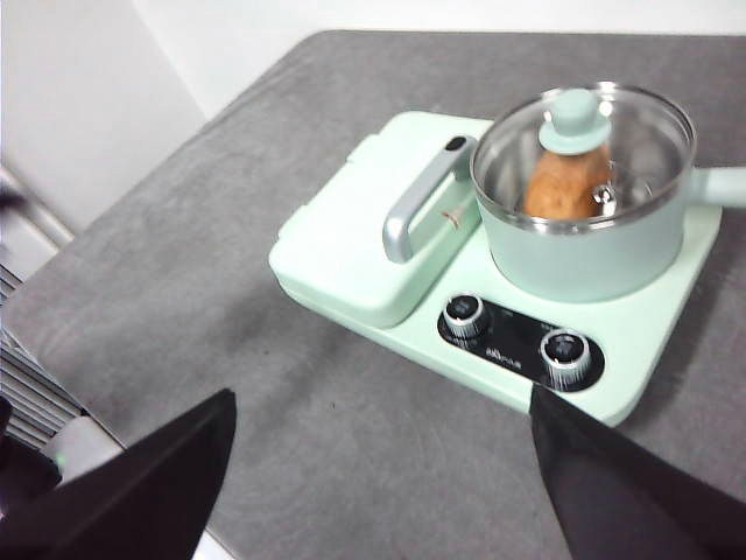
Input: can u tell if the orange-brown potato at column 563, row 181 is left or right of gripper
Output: right
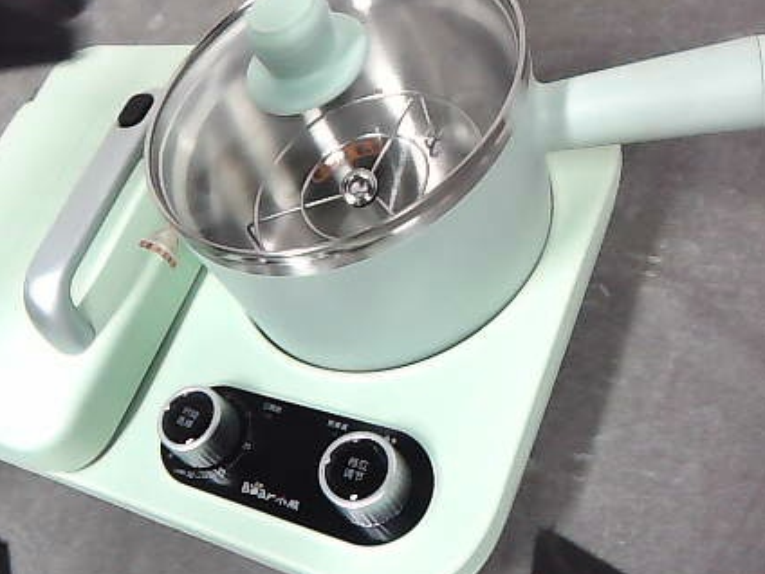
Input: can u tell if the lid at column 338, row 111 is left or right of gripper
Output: right
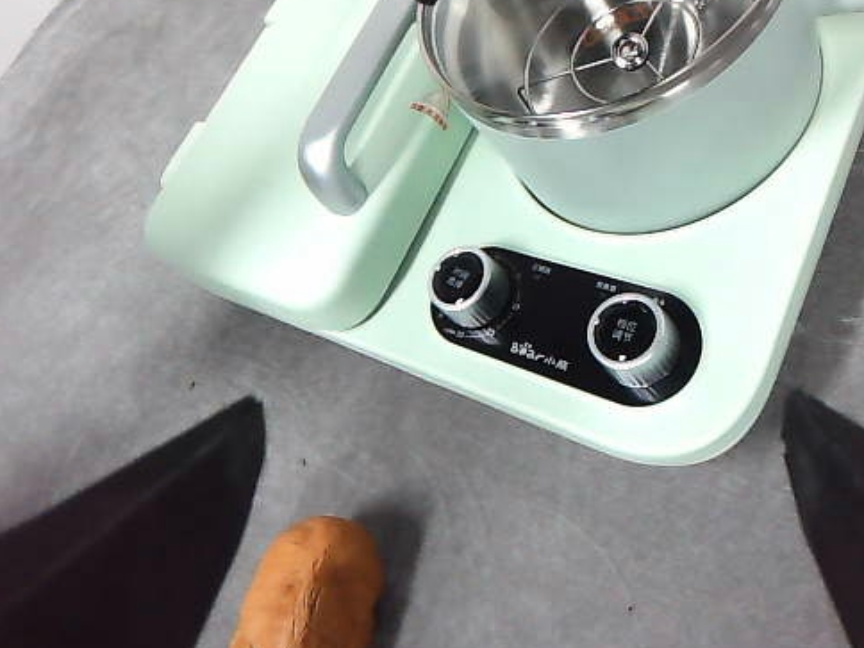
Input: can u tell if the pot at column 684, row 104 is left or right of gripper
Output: right
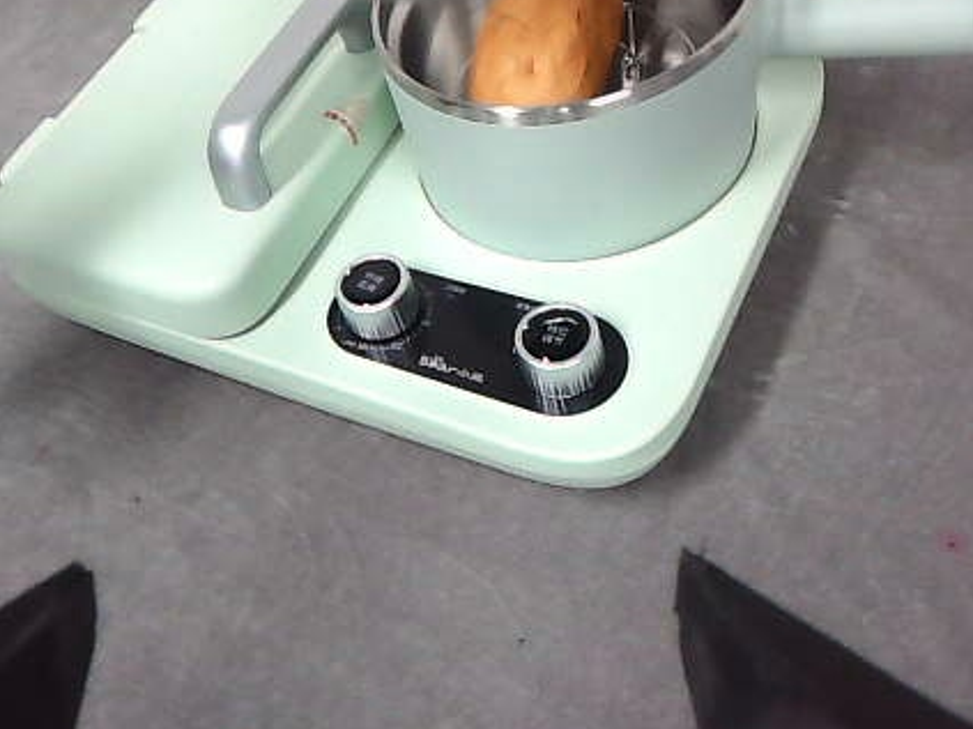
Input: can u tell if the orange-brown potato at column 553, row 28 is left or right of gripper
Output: right
